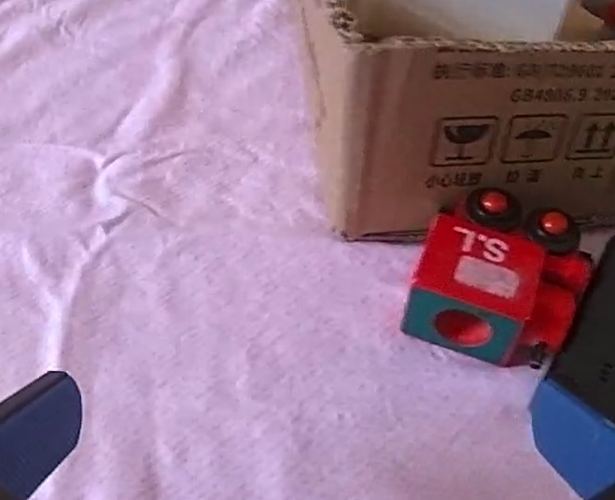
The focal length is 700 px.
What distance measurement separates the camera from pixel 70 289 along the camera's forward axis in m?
0.22

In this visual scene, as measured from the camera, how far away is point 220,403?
0.19 m

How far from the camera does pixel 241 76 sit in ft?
1.00

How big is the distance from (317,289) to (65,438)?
4.38 inches

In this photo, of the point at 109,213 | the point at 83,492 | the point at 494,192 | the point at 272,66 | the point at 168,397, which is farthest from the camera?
the point at 272,66

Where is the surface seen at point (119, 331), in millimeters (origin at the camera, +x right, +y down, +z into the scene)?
(-57, 25, 207)

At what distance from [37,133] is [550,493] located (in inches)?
9.15

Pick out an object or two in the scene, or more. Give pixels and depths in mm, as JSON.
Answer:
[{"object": "red toy train block", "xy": [480, 292], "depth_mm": 191}, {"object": "pink cloth", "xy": [130, 194], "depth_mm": 248}, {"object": "cardboard box", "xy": [596, 138], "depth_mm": 215}]

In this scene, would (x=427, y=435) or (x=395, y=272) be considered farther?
(x=395, y=272)

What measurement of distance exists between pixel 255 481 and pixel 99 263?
92 mm

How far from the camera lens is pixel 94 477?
17.3 centimetres

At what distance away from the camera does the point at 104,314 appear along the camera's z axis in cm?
21.1

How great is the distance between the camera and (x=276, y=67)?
312 mm

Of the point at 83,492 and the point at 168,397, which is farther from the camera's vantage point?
the point at 168,397

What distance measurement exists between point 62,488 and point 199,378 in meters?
0.05

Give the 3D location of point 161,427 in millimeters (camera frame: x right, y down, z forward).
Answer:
(-40, 49, 186)

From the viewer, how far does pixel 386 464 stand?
7.16 inches

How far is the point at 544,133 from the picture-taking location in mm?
210
